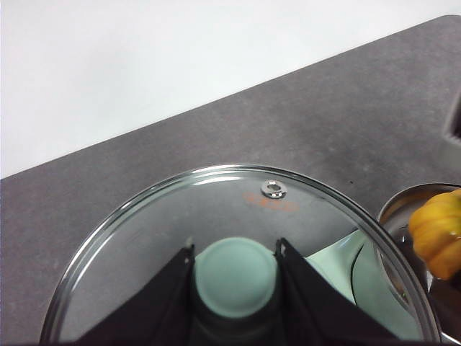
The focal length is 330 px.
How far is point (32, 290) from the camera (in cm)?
42.0
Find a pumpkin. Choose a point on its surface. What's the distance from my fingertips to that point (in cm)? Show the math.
Where the fingertips would meet: pixel (238, 252), depth ≈ 12.3 cm
Pumpkin: pixel (434, 225), depth ≈ 28.1 cm
Forward = object depth - fingertip depth = 28.1 - 12.3 = 15.8 cm
Right of the fingertips ≈ 16.9 cm
Down from the fingertips ≈ 1.5 cm
Total distance = sqrt(forward^2 + right^2 + down^2) = sqrt(15.8^2 + 16.9^2 + 1.5^2) = 23.2 cm
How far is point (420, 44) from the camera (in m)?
0.742
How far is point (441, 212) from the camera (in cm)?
28.5
